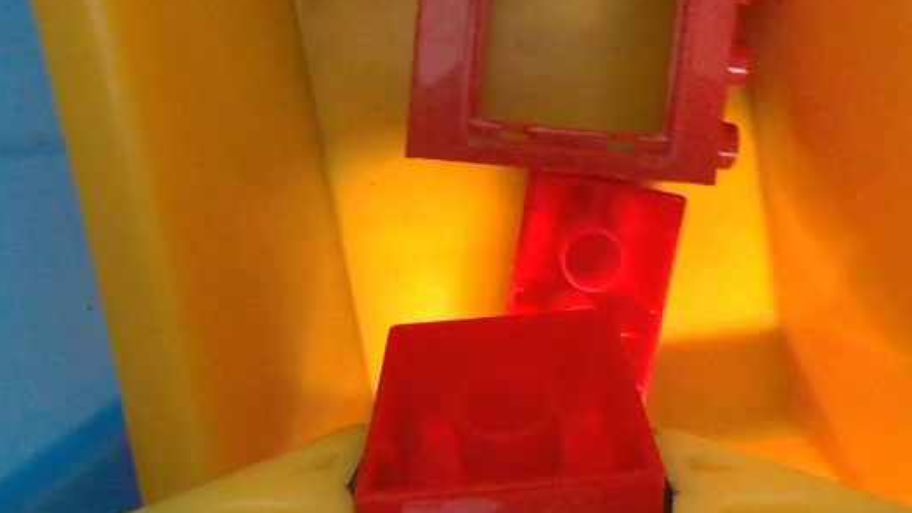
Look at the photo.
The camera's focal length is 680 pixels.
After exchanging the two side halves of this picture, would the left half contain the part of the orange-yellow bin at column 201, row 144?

no

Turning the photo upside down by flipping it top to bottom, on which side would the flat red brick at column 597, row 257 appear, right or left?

right

